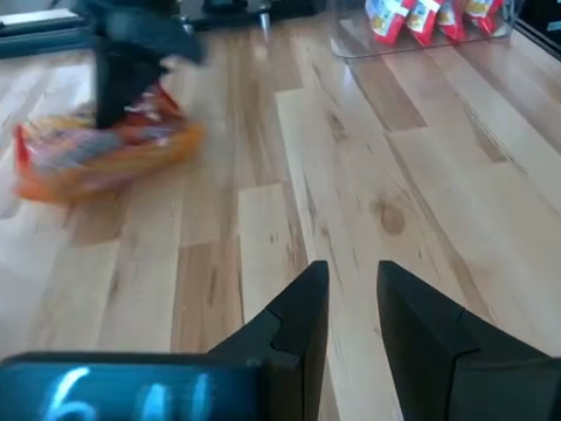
Q: The distance from the gripper fingertips to the packet at (104,147) is what?
(A) 0.517 metres
(B) 0.289 metres
(C) 0.161 metres
A: (B)
